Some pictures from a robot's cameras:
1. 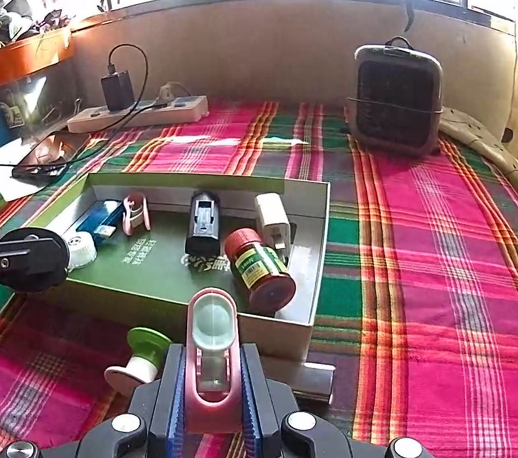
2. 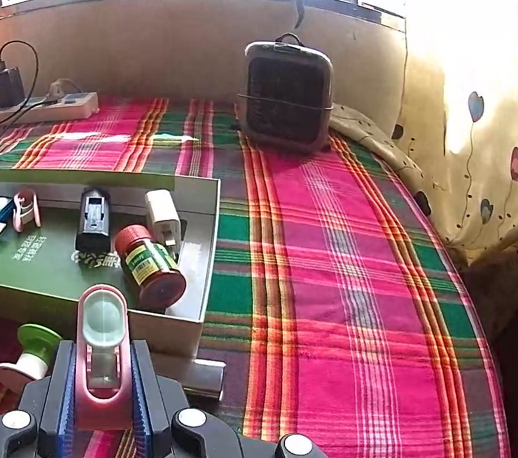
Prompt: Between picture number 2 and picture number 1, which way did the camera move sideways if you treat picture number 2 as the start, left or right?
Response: left

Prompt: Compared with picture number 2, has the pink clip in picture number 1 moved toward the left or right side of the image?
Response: right

